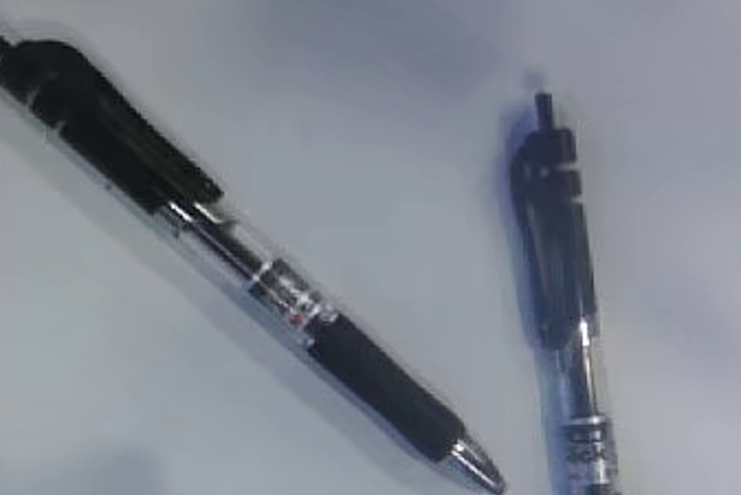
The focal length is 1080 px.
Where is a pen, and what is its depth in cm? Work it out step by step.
Location: (51, 80)
Edges: (218, 281), (259, 235)
Span in the image = sqrt((259 - 218)^2 + (281 - 235)^2) = 62 px
Physical span: about 1.3 cm
Distance = focal length * physical span / span in the image = 1080 * 1.3 / 62 = 22.6 cm
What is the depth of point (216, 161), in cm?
23.8
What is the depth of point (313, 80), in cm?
24.3
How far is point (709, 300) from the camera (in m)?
0.262
